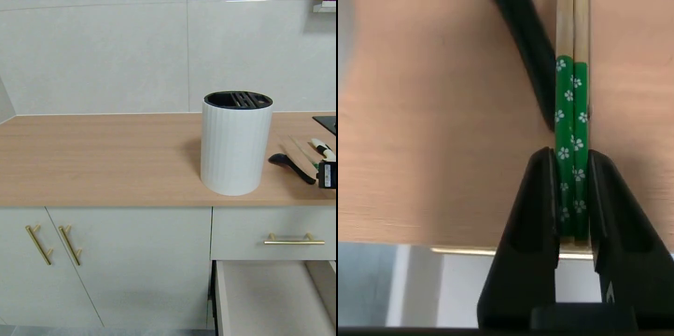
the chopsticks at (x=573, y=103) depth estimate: 0.133 metres
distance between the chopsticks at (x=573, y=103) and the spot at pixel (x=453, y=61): 0.062 metres
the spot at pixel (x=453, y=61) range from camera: 0.151 metres
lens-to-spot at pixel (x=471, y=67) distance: 0.149 metres
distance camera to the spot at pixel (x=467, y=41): 0.153 metres
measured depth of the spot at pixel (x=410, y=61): 0.155 metres
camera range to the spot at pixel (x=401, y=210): 0.137 metres
